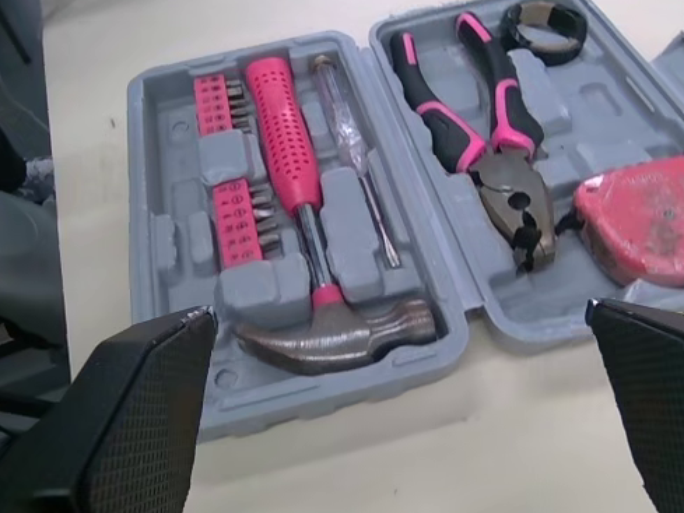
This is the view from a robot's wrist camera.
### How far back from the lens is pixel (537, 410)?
It's about 19.5 cm away.

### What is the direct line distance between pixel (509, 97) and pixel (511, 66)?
Around 2.4 cm, point to point.

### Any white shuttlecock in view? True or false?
false

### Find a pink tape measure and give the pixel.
(662, 218)

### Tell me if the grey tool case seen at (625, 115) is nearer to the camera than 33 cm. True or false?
true

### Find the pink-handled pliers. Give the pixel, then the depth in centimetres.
(514, 111), 25.2 cm

